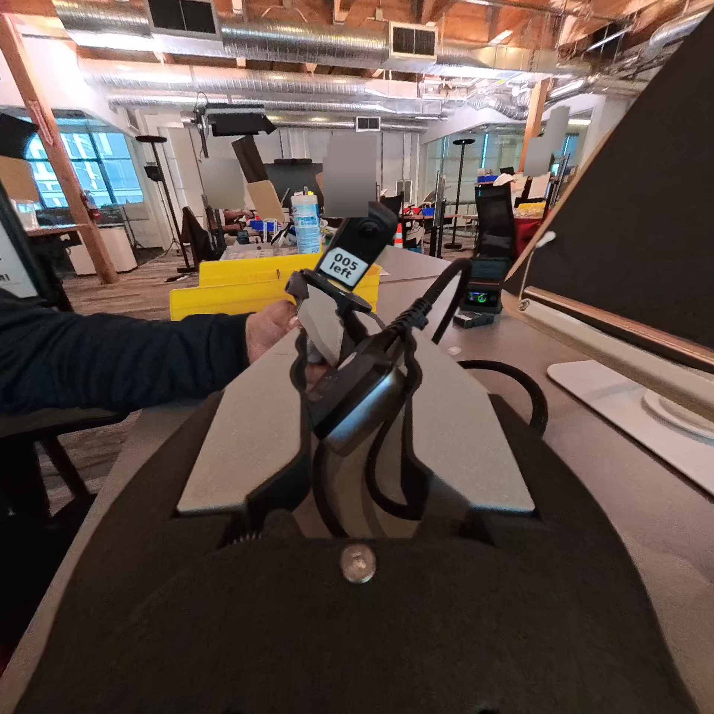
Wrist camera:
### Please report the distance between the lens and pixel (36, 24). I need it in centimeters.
About 334.7 centimeters

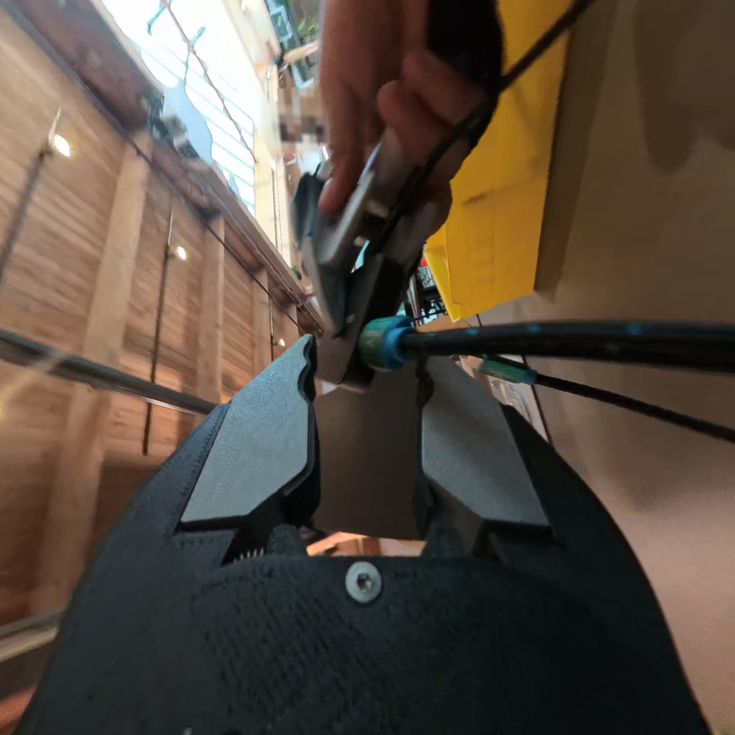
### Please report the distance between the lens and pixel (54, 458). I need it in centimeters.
About 213.0 centimeters

